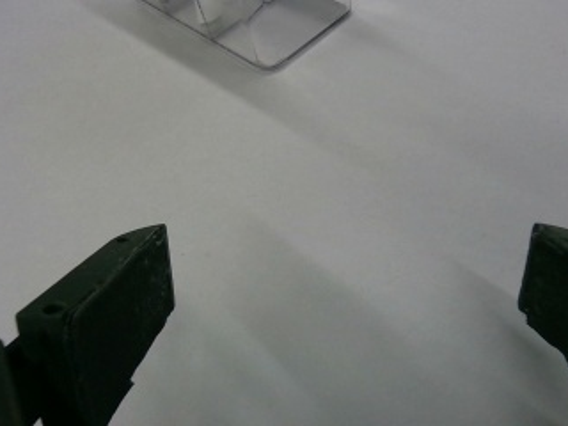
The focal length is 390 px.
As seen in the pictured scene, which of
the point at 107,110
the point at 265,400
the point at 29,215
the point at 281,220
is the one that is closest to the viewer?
the point at 265,400

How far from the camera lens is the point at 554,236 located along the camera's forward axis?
74 mm

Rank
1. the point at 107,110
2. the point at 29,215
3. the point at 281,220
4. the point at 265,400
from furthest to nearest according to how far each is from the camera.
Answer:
the point at 107,110, the point at 29,215, the point at 281,220, the point at 265,400

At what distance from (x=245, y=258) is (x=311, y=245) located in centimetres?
2.2

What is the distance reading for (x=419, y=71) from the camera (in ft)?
0.526

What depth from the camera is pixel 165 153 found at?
0.162 metres

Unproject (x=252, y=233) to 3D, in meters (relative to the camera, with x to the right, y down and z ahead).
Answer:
(-0.010, 0.007, 0.135)

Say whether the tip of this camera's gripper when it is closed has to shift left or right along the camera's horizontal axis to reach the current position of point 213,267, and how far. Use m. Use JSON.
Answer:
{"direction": "left", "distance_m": 0.040}

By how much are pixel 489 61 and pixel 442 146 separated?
0.051 meters

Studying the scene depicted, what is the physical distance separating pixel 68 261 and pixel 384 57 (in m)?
0.152

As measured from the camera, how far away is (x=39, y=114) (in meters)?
0.190

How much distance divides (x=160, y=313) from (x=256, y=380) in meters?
0.040

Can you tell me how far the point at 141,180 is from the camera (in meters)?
0.157

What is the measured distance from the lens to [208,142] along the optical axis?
16.1 centimetres

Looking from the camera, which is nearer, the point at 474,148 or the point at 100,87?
the point at 474,148

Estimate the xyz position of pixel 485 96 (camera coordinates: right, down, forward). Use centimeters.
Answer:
(8.0, -4.6, 14.7)

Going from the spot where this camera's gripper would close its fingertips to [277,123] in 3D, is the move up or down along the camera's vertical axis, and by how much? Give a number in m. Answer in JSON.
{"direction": "up", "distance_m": 0.043}

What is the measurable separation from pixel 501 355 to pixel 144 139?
15.3 centimetres

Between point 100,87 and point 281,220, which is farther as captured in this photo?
point 100,87

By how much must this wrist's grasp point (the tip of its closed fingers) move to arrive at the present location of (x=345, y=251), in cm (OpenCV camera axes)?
(0.4, 0.6, 1.3)

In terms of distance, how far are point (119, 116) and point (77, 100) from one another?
29 millimetres

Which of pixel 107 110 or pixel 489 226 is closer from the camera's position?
pixel 489 226

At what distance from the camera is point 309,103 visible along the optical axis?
162mm

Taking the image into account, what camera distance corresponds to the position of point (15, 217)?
0.159 metres

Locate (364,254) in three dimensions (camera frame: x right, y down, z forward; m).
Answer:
(0.026, 0.013, 0.123)

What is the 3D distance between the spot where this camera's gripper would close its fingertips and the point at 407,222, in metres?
0.028

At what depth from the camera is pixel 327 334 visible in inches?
4.42
